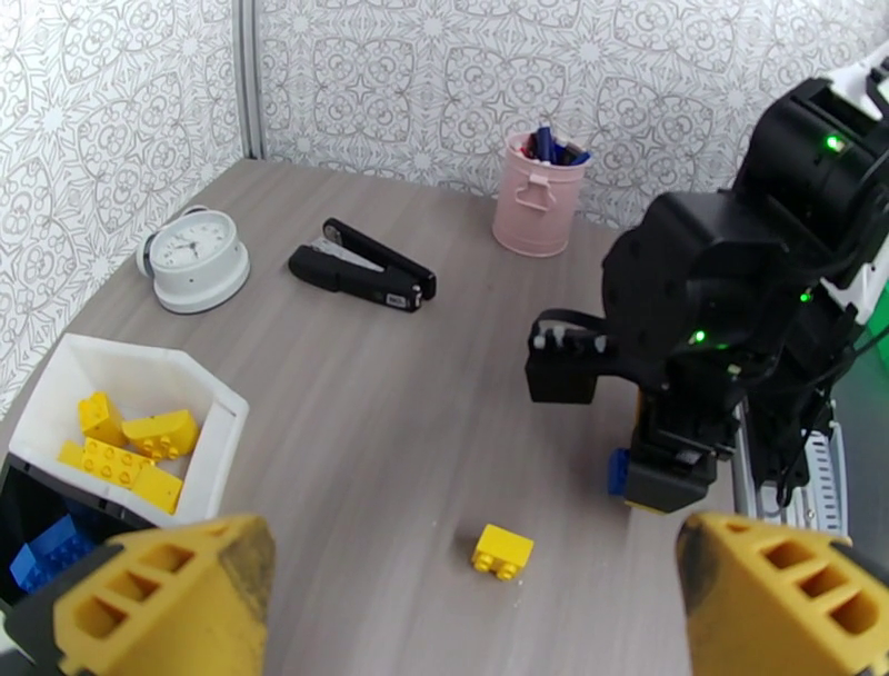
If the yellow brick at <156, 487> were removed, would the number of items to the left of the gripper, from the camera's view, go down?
yes
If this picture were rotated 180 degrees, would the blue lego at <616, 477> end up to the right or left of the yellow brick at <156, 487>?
left
